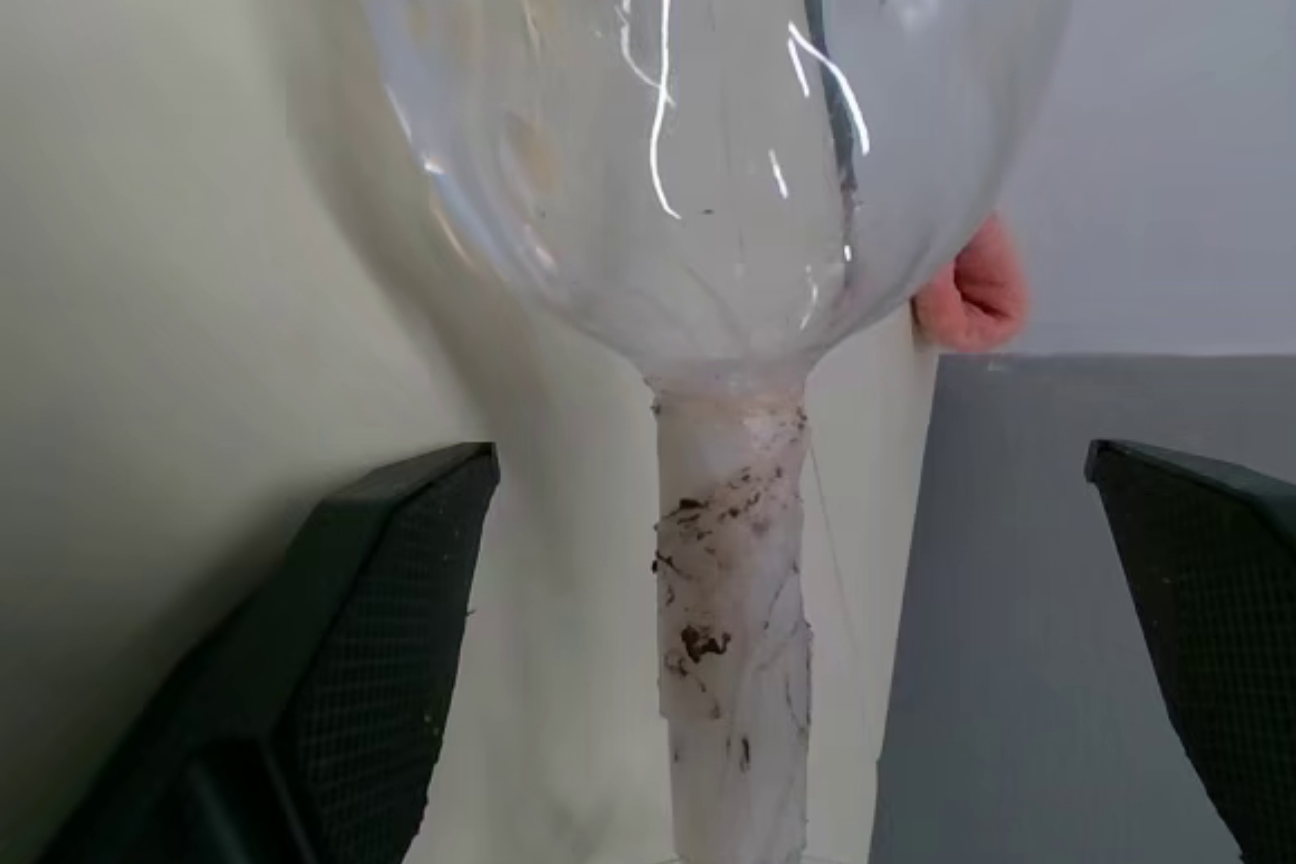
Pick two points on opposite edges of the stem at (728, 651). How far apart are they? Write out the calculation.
Physical size ≈ 1.7 cm
Edges: (659, 653), (809, 650)
Size in pixels = sqrt((809 - 659)^2 + (653 - 650)^2) = 150 px
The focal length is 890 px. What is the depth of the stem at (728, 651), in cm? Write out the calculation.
Distance from the camera = focal length * physical size / size in pixels = 890 * 1.7 / 150 = 10.1 cm
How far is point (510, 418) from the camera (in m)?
0.12
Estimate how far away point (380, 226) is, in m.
0.10
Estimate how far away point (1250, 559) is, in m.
0.07
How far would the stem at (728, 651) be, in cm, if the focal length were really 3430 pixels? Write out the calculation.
Distance from the camera = focal length * physical size / size in pixels = 3430 * 1.7 / 150 = 38.9 cm
